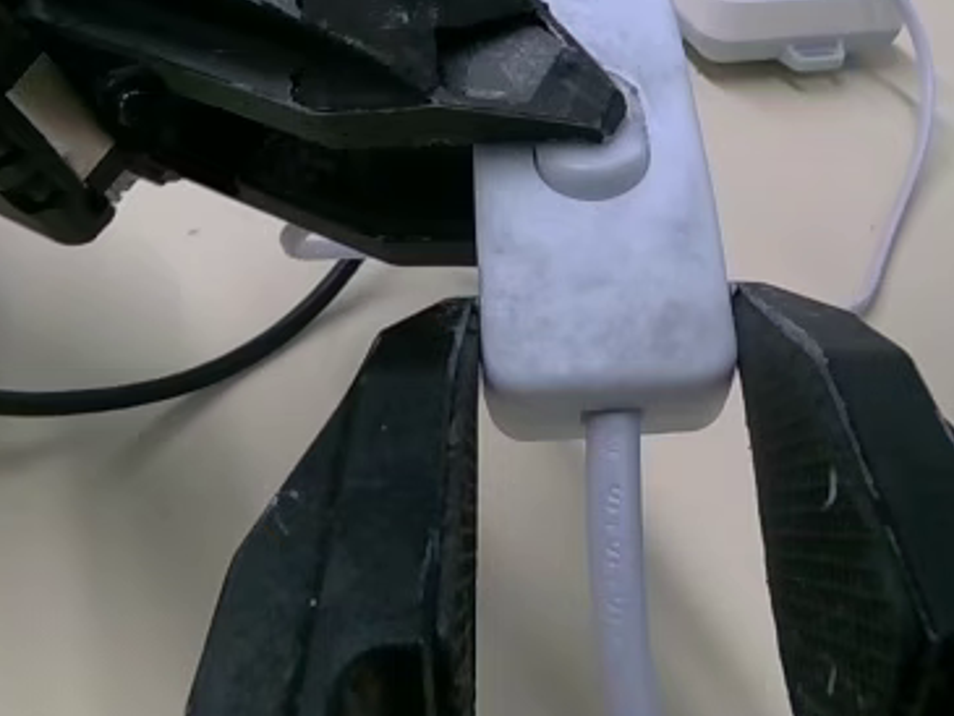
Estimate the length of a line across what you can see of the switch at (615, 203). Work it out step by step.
True span ≈ 2.3 cm
Edges: (477, 211), (714, 198)
Apparent span = √((714 − 477)² + (211 − 198)²) = 237 px
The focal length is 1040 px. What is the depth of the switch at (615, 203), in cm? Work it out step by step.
Depth = focal length × true span ÷ apparent span = 1040 × 2.3 ÷ 237 = 10.1 cm
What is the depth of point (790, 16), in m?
0.37
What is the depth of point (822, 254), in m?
0.31
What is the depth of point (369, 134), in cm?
11.0
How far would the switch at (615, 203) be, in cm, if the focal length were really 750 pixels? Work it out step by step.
Depth = focal length × true span ÷ apparent span = 750 × 2.3 ÷ 237 = 7.3 cm
